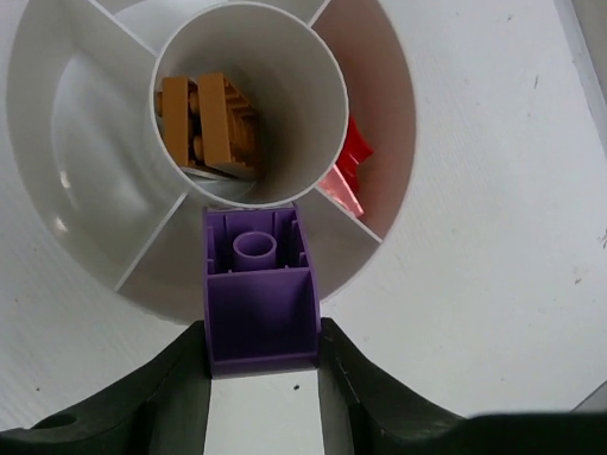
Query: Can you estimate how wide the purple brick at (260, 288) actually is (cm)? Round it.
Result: 3
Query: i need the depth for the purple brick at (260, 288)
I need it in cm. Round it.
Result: 14
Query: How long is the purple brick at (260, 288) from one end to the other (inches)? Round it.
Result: 2
